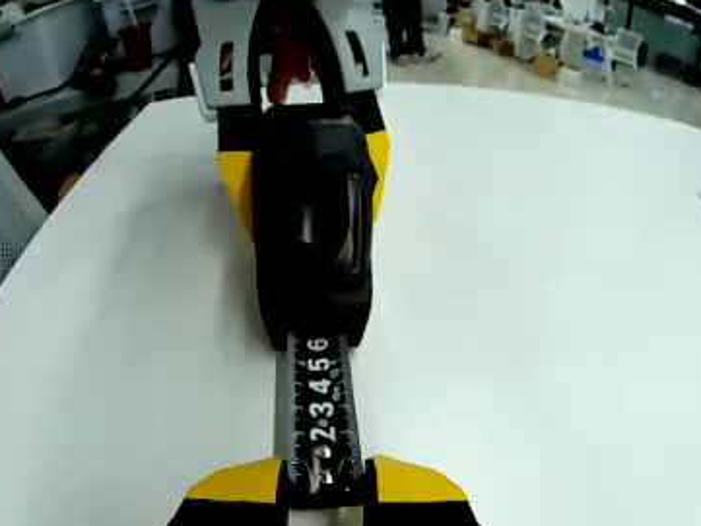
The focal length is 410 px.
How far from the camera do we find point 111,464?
0.12 m

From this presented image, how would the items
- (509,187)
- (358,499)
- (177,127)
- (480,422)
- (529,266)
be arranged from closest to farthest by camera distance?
(358,499)
(480,422)
(529,266)
(509,187)
(177,127)

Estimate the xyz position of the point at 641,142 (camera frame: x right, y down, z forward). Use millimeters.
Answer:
(338, -135, 373)

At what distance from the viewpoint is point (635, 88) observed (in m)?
3.16

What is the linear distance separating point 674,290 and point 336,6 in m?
0.25

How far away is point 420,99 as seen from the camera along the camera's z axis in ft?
1.39

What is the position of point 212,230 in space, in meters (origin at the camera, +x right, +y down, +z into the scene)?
(-0.087, -0.021, 0.249)

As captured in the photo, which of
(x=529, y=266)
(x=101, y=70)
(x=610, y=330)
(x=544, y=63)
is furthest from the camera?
(x=544, y=63)

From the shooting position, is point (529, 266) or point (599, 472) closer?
point (599, 472)

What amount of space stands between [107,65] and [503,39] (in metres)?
3.96

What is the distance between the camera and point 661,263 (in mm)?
211

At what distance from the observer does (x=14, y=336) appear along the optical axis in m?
0.17

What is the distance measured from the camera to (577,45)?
2912mm

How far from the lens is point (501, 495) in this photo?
11.7 centimetres

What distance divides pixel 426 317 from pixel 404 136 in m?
0.20

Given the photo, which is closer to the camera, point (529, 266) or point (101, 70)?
point (529, 266)

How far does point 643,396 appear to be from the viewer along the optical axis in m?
0.14

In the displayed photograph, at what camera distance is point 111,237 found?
0.24m

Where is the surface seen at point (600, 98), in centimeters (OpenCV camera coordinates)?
(206.9, -132.7, 271.8)

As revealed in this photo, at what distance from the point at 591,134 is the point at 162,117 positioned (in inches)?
19.05

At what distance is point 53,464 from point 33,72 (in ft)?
4.46

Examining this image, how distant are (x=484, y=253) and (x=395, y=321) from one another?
0.228 feet
